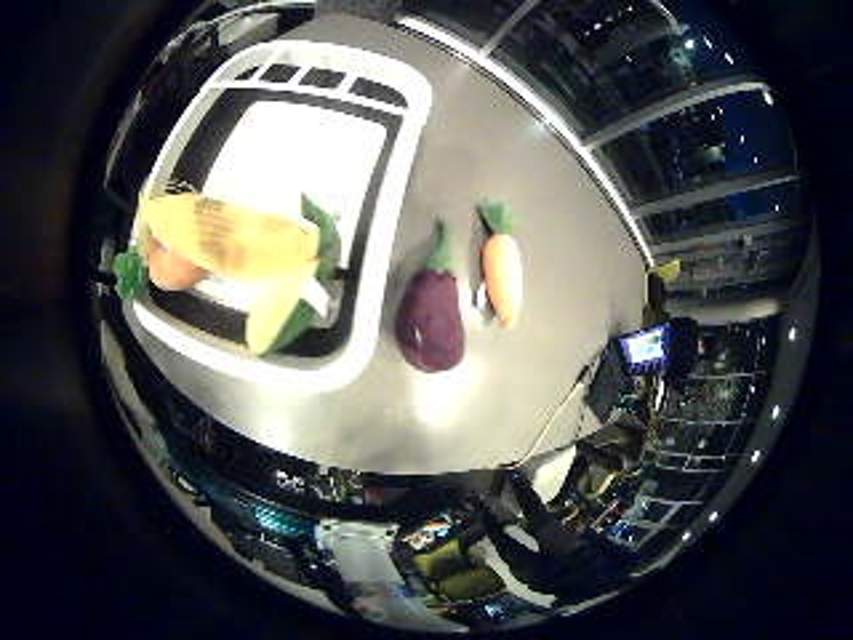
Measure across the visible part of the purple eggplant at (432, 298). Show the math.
True size ≈ 6.6 cm
Endpoints: (405, 302), (457, 295)
Apparent size = √((457 - 405)² + (302 - 295)²) = 52 px
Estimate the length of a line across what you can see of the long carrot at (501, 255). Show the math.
True size ≈ 21.4 cm
Endpoints: (497, 205), (507, 327)
Apparent size = √((507 - 497)² + (327 - 205)²) = 122 px
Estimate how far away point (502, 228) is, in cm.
34.0
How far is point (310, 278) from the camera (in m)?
0.15
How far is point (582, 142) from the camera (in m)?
1.54
